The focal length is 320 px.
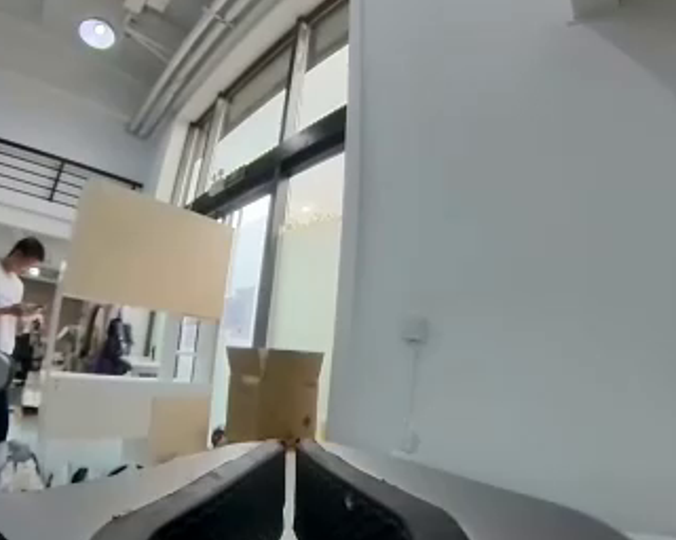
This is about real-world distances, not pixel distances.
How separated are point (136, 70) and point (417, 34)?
17.848 ft

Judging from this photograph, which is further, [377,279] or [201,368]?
[201,368]

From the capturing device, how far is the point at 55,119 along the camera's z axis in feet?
12.398

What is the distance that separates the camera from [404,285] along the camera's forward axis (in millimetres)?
1205

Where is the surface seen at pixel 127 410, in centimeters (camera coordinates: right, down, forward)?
(-111.5, 76.2, 138.7)

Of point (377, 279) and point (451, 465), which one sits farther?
point (377, 279)

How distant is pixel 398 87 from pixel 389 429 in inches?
59.70

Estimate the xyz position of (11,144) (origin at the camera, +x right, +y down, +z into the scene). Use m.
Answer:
(-4.903, -2.070, 3.216)

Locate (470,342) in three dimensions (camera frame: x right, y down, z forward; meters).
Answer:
(0.426, 0.228, 0.990)

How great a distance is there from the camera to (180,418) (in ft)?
5.211

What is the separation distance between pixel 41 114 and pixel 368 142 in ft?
18.624

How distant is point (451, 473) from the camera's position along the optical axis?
89.3 cm

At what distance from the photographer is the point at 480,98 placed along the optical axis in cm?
116.2

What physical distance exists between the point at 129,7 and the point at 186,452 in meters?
5.534

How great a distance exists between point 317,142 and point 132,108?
480.3cm

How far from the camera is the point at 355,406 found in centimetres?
119.1

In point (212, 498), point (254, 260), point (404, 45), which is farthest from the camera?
point (254, 260)

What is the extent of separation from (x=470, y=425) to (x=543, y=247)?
0.582 meters

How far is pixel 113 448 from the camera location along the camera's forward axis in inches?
51.30

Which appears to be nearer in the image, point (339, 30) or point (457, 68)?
point (457, 68)

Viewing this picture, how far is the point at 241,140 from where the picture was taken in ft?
11.134

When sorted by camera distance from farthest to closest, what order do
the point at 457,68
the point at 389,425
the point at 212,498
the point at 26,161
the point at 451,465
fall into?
1. the point at 26,161
2. the point at 457,68
3. the point at 389,425
4. the point at 451,465
5. the point at 212,498

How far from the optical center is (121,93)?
178.52 inches
